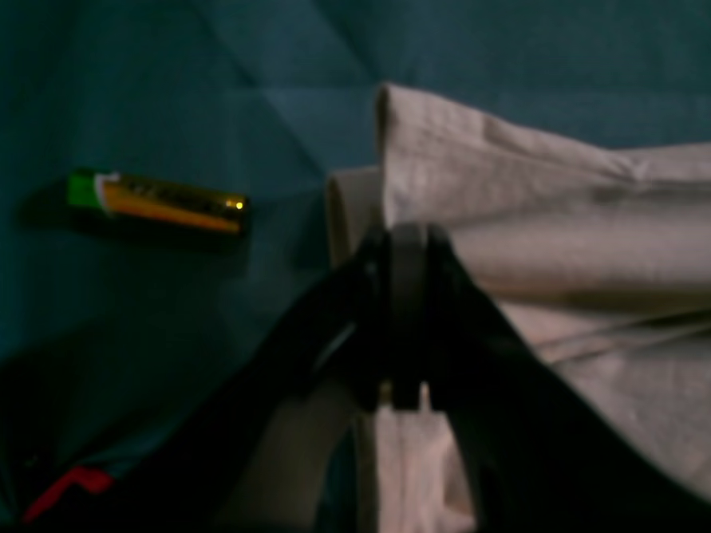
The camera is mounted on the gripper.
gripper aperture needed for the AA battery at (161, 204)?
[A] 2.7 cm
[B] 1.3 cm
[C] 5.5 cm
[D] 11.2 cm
B
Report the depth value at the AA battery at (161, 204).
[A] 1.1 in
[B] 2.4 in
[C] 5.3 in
C
